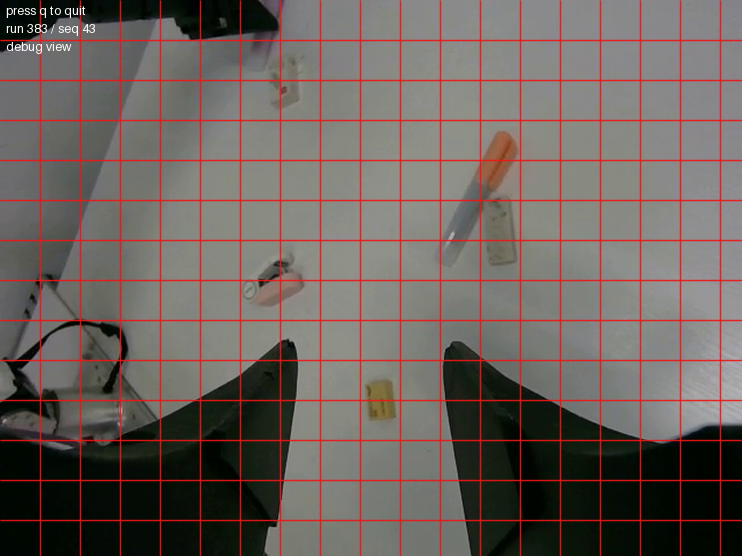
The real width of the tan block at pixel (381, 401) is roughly 2.5cm.
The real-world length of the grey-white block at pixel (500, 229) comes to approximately 5.5cm.
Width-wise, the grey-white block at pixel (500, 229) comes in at 2.3cm.
